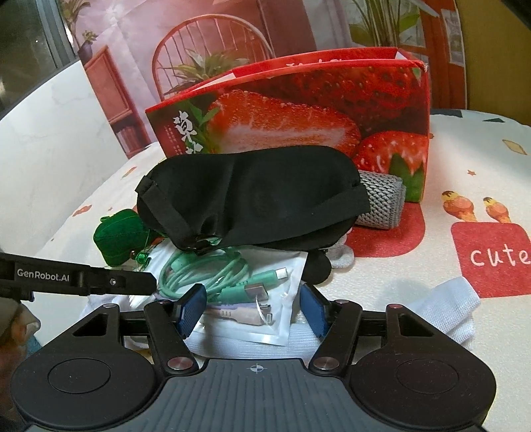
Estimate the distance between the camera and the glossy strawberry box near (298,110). 189 millimetres
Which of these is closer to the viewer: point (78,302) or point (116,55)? point (78,302)
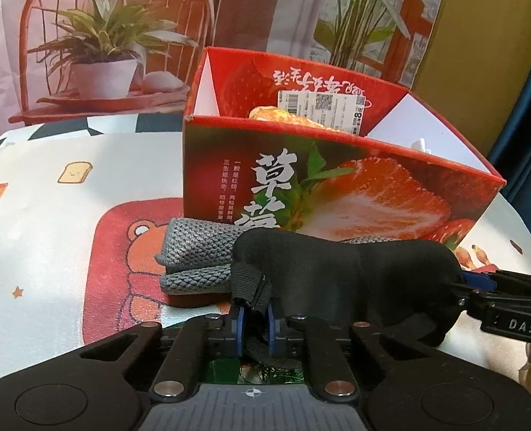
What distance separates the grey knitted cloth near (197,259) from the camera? 199 millimetres
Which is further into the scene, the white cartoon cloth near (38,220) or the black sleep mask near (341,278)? the white cartoon cloth
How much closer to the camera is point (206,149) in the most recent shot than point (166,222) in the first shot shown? 42 millimetres
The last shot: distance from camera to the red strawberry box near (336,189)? 210 millimetres
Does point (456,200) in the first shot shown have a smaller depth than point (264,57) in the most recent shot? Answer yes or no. yes
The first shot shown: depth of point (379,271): 163 millimetres
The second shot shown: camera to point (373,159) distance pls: 193 millimetres
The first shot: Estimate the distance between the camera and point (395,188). 163 millimetres
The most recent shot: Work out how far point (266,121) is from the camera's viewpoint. 172 millimetres
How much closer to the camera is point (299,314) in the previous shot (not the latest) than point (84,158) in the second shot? 173 millimetres
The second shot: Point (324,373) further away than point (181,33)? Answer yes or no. no
